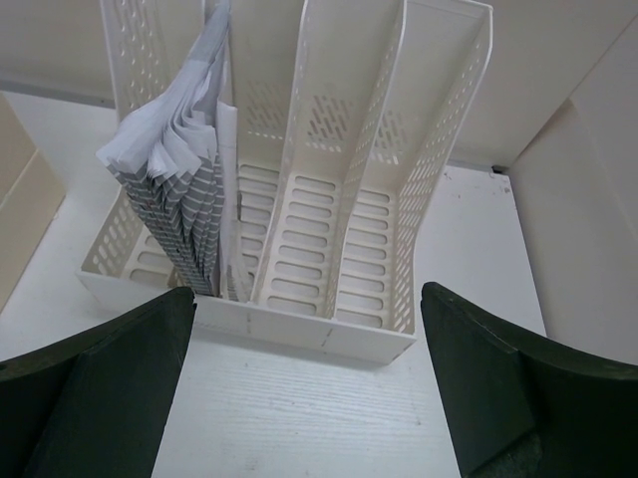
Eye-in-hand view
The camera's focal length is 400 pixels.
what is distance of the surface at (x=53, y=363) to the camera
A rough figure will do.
8 centimetres
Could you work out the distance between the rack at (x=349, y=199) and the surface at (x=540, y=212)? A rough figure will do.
30 centimetres
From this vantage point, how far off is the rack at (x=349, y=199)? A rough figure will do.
47 centimetres
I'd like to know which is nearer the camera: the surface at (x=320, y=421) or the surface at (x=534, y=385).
the surface at (x=534, y=385)
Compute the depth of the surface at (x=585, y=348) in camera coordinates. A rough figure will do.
45 centimetres
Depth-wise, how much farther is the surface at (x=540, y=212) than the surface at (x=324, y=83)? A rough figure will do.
13 centimetres
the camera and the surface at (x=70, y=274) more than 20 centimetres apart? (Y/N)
Y
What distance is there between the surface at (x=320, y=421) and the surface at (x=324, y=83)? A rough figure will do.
36 centimetres
